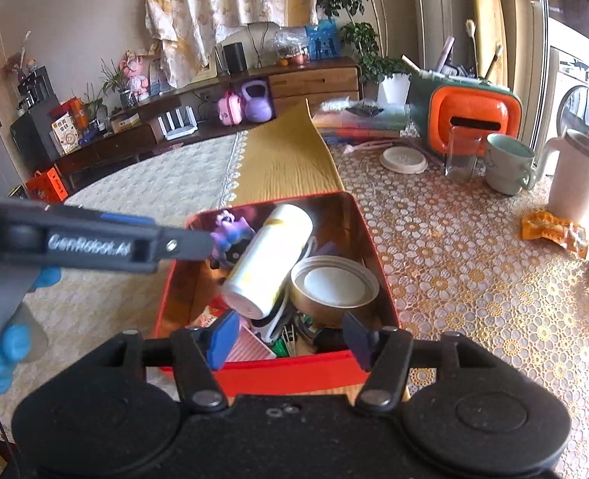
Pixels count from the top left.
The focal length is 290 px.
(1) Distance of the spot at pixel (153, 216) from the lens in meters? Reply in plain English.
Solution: Roughly 0.437 metres.
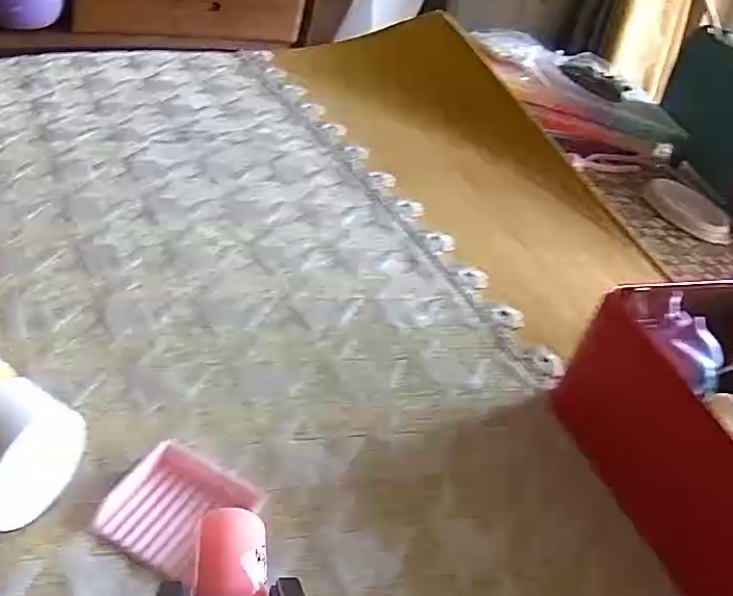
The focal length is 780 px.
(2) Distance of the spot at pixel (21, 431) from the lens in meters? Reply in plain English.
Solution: Roughly 0.206 metres.
